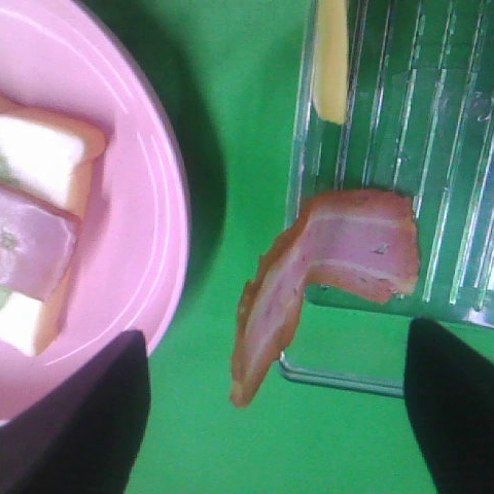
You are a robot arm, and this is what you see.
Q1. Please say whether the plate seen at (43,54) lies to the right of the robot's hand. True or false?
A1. False

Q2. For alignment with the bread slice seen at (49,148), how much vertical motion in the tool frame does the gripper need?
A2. Up: 3.0 cm

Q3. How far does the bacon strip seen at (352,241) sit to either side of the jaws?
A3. Right: 3.7 cm

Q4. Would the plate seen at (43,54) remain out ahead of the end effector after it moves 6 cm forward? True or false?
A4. True

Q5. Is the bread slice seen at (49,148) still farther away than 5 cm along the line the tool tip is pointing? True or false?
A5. True

